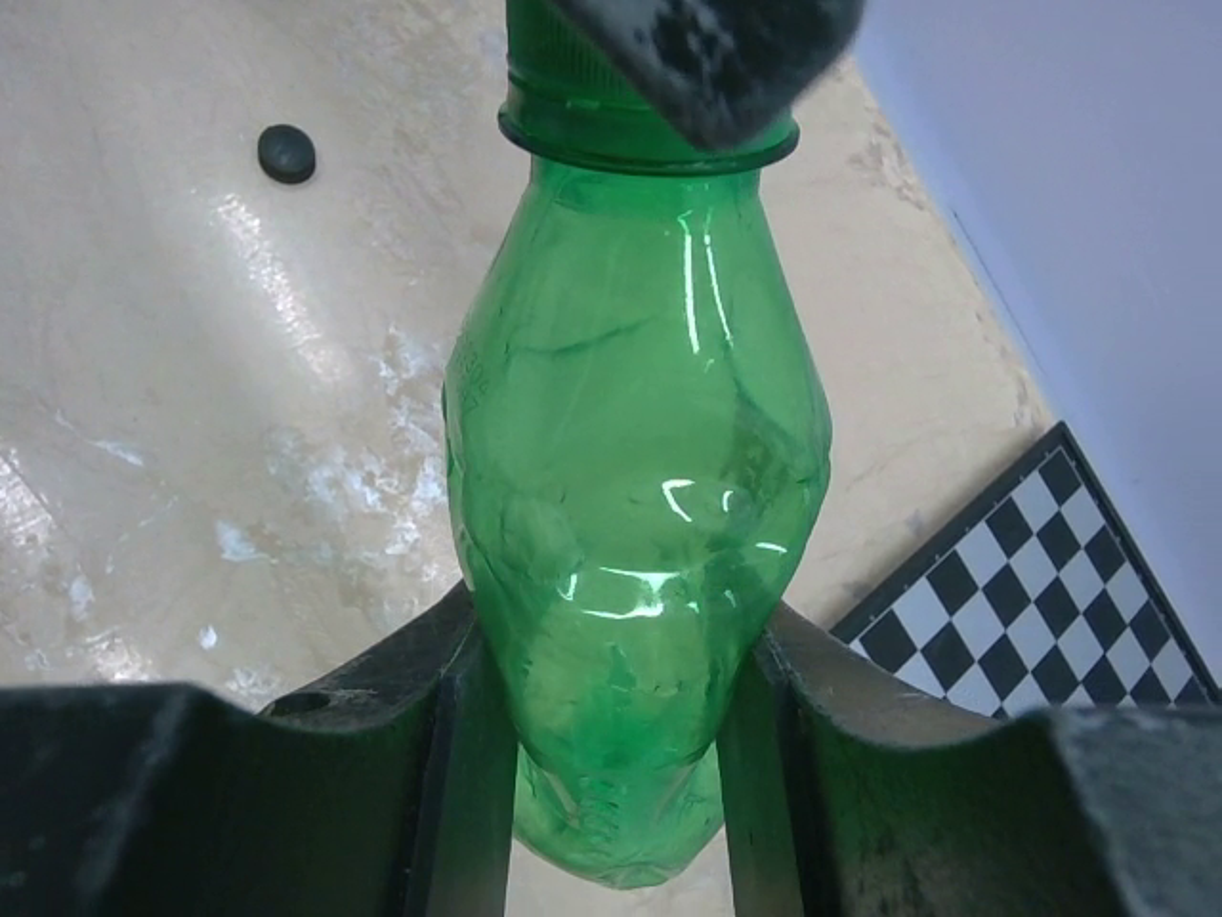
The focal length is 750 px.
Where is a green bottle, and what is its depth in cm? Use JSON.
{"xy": [638, 425], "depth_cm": 8.4}
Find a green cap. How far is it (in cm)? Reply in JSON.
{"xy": [575, 113], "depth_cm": 7.0}
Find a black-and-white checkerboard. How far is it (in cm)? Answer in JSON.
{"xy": [1028, 606], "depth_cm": 54.0}
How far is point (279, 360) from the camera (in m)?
0.401
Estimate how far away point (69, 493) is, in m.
0.356
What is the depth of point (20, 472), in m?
0.351
